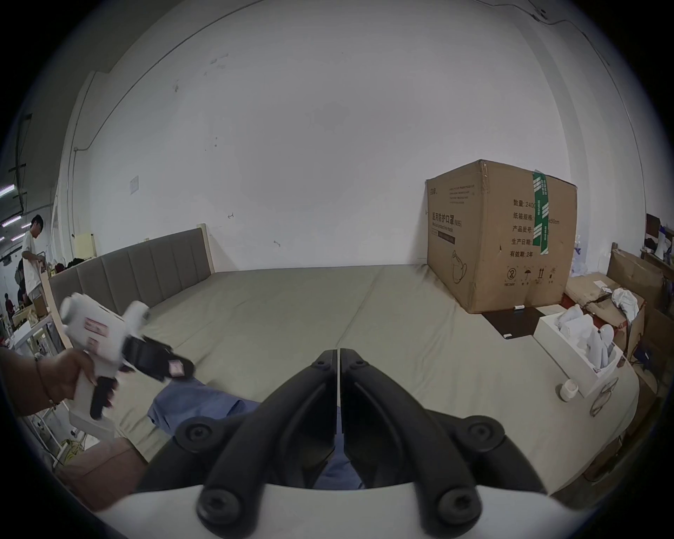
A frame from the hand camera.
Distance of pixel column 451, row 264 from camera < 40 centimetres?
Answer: no
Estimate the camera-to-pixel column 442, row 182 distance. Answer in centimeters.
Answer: 76.5 centimetres
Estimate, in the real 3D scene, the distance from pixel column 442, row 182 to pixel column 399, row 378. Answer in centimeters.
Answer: 81.6 centimetres
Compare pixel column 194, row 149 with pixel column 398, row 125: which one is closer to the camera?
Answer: pixel column 398, row 125
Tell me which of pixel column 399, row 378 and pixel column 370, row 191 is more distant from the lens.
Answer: pixel column 370, row 191
